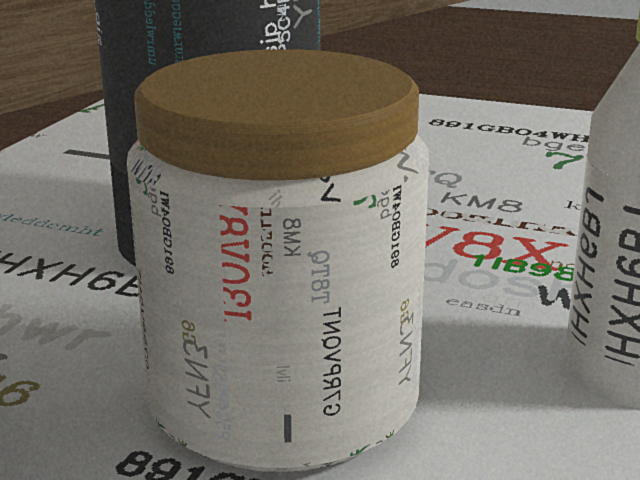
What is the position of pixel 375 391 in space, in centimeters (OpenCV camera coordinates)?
(1.6, 4.3, 28.6)

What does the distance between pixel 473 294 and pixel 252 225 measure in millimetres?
160

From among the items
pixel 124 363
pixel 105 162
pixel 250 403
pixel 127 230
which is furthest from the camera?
pixel 105 162

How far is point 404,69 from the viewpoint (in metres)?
3.682

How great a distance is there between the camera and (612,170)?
0.984 feet

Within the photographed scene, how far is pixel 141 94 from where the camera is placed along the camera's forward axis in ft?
0.896

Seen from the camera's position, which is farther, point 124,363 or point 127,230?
point 127,230

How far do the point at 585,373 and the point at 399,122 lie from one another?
11.8cm

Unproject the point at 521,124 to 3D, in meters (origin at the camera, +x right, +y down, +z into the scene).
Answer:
(0.116, -0.066, 0.583)

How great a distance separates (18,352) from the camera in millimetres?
354

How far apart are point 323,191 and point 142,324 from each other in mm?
79

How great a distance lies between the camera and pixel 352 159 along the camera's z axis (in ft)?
0.840

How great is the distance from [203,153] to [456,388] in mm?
128

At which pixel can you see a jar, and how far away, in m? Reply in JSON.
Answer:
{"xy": [279, 253], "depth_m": 0.257}

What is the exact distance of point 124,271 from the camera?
41.2 centimetres

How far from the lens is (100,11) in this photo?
381 mm

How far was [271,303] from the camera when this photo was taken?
0.263m

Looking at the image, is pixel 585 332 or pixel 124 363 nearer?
pixel 585 332
